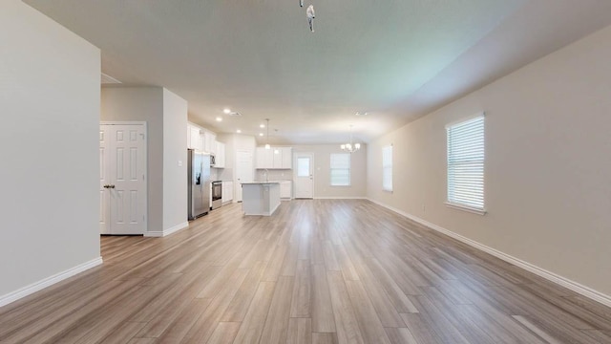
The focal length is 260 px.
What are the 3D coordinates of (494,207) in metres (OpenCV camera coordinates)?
(2.64, 0.50, 3.58)

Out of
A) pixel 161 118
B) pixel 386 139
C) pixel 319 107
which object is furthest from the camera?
pixel 386 139

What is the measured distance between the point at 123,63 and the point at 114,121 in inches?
56.7

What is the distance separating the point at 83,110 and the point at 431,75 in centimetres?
465

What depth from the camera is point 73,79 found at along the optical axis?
2916 mm

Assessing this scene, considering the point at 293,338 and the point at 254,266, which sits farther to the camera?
the point at 254,266

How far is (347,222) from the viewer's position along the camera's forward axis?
5.96 metres

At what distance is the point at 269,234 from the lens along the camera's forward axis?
187 inches

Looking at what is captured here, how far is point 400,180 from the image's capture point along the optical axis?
23.7 feet

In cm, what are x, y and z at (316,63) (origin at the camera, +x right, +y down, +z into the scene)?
(15, -147, 347)

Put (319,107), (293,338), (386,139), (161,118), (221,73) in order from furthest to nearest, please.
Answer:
(386,139) > (319,107) > (161,118) > (221,73) > (293,338)

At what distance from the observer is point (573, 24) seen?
222 cm

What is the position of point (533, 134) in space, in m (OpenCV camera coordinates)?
(2.64, -0.44, 2.96)

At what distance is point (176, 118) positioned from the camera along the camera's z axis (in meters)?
4.99

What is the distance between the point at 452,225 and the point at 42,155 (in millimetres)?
5783

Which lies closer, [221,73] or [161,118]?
[221,73]

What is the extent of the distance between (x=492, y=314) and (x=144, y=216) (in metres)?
5.06

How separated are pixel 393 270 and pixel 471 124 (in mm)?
2800

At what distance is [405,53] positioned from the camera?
126 inches

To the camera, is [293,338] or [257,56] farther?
[257,56]

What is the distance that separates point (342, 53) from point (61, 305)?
150 inches

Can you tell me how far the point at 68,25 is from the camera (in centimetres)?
272

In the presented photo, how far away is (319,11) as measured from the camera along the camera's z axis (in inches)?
94.3
